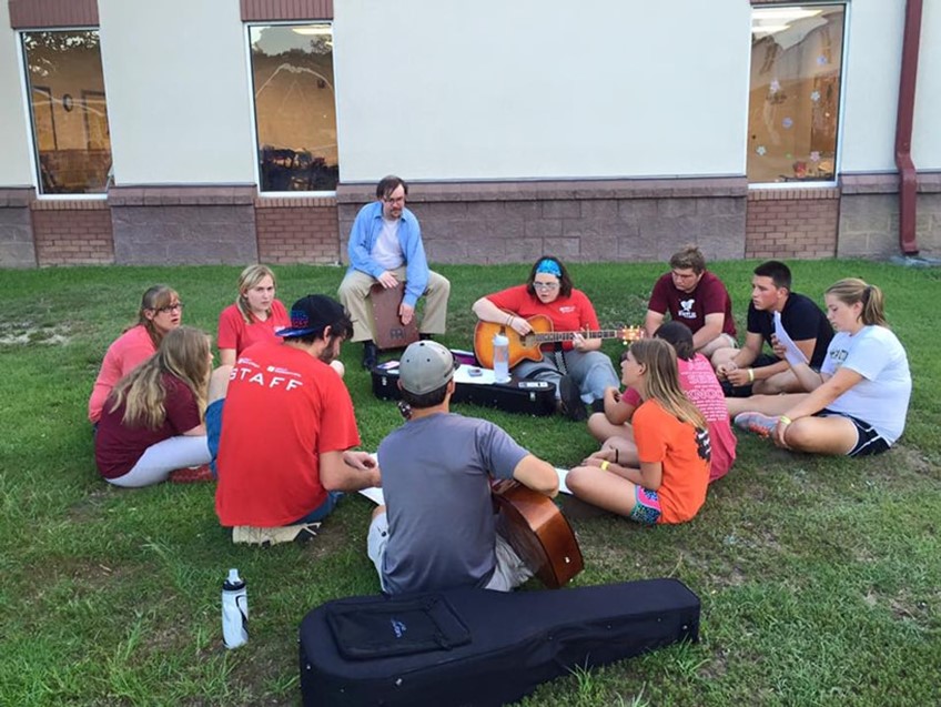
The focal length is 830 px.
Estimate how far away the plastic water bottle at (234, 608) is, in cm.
304.5
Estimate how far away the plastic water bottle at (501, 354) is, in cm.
581.2
